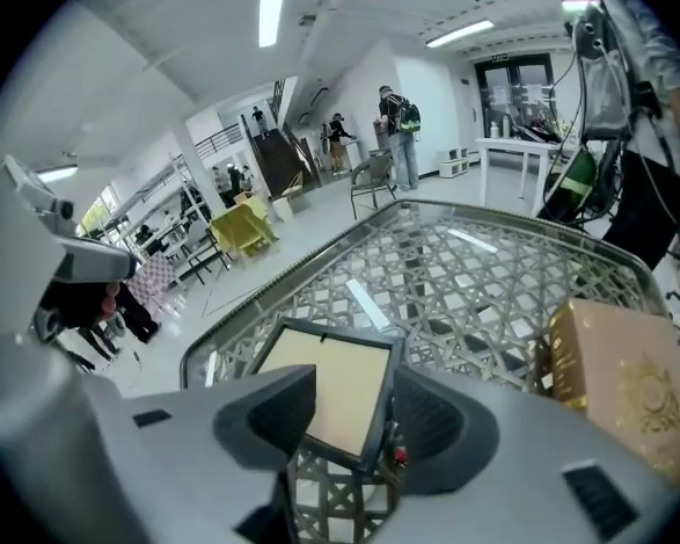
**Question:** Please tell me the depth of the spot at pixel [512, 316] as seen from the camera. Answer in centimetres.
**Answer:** approx. 13.6 cm

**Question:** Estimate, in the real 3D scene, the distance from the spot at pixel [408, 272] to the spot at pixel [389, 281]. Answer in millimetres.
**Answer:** approx. 32 mm

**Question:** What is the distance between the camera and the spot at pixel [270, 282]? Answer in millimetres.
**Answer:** approx. 307 mm

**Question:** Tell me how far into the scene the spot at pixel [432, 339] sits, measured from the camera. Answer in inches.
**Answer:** approx. 6.2 in

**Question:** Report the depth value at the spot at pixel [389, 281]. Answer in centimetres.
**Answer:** approx. 24.2 cm

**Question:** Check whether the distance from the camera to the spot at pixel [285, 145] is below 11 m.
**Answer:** yes

